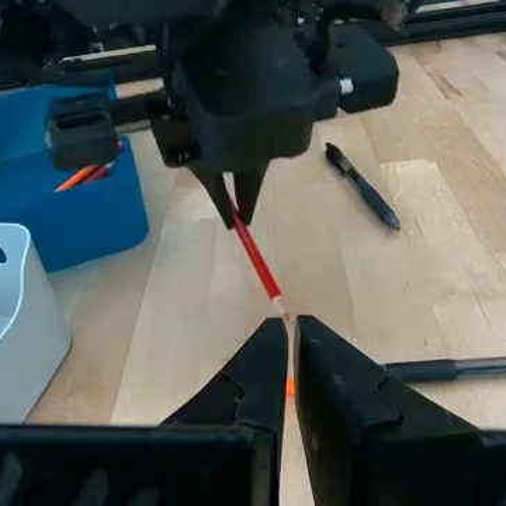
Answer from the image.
Question: Which side of the fingers is the black pen at pixel 383,211 on, and how far over, in inches? A rough figure will do.
Answer: right 4 inches

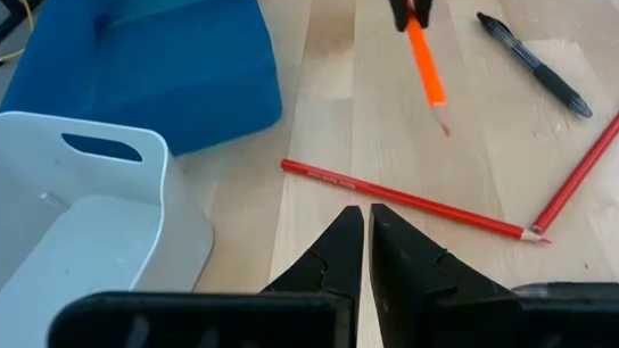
Question: Which side of the fingers is the thin red pencil at pixel 560,199 on, and how far over, in inches? A rough figure will do.
Answer: right 5 inches

